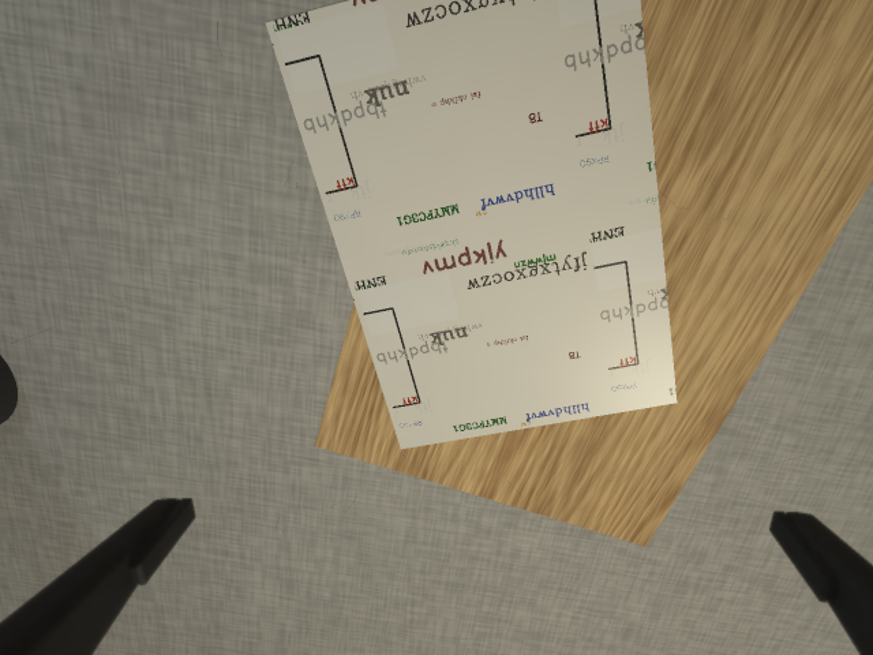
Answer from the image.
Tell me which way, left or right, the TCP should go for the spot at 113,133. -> Left, that's it.
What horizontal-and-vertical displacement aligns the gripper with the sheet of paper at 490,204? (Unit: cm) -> Shift 0.4 cm to the right and 1.6 cm up.
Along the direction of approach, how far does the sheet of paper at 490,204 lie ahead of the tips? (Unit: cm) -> 27.6 cm forward.
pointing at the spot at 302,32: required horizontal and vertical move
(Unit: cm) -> Approximately 10.6 cm to the left and 11.3 cm up.
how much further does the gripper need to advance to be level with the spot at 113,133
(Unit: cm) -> Estimated 27.8 cm.
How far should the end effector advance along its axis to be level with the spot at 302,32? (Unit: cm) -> Something like 27.4 cm.
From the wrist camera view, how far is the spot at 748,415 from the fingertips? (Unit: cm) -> Around 36.7 cm to the spot at 748,415.
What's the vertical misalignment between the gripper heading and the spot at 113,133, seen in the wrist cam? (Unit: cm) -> Should be 5.8 cm up.
